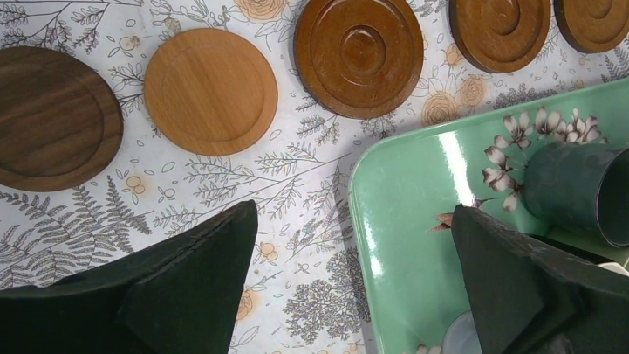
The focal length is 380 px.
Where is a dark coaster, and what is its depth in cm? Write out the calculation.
Location: (42, 116)
Opposite edges: (56, 51), (56, 190)
Apparent span = 190 − 51 = 139 px
Physical span ≈ 8.9 cm
Depth = focal length × physical span / apparent span = 380 × 8.9 / 139 = 24.3 cm
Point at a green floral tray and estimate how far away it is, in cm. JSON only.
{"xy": [408, 217], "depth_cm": 34.5}
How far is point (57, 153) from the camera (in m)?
0.24
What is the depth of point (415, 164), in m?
0.34
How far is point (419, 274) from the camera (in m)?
0.36
